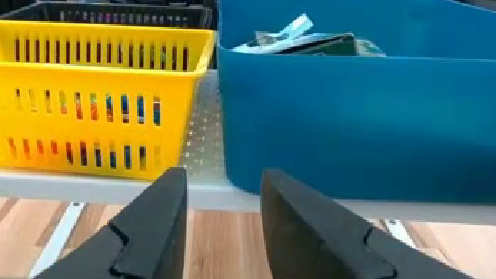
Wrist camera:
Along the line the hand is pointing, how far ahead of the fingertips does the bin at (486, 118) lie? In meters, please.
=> 0.077 meters
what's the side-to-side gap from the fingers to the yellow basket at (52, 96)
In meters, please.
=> 0.068 meters left
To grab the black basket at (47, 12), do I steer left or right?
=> Left
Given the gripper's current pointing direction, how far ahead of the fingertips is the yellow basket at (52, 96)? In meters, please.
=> 0.102 meters
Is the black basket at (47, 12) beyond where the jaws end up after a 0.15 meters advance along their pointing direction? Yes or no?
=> Yes
